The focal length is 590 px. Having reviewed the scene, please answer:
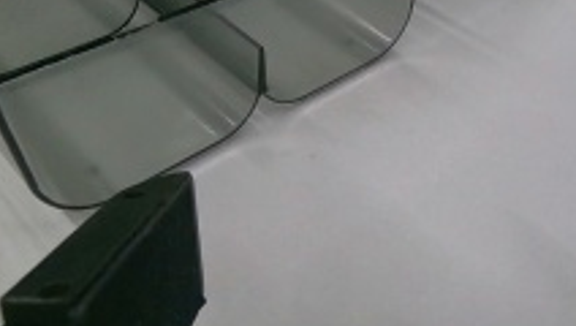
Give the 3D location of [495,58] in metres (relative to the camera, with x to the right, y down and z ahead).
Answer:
(0.071, -0.036, 0.194)

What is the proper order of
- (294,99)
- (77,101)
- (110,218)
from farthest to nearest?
(294,99), (77,101), (110,218)

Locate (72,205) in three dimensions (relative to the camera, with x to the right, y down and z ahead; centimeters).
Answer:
(-4.8, 1.0, 14.4)

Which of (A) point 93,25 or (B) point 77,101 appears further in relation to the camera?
(A) point 93,25

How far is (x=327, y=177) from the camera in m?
0.16

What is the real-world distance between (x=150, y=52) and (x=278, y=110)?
2.09 inches

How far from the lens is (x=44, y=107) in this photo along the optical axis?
12.1 cm

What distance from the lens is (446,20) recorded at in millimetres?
209

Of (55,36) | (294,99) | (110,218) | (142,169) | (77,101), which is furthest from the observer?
(55,36)

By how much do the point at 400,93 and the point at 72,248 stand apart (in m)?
0.13

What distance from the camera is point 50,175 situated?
0.436ft

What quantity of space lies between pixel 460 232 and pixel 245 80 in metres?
0.07

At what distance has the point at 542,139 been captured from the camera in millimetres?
167

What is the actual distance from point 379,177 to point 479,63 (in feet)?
0.21

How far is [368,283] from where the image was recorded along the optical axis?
0.14m

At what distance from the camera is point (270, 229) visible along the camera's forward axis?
0.15 metres

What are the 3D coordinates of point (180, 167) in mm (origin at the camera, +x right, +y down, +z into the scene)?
(-27, 1, 160)

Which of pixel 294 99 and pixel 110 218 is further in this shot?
pixel 294 99

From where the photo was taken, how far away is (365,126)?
171 millimetres

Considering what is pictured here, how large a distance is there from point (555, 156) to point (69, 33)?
0.15 m

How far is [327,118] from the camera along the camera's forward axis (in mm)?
173

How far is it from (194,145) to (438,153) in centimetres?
6.7

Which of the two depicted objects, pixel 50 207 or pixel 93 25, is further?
pixel 93 25
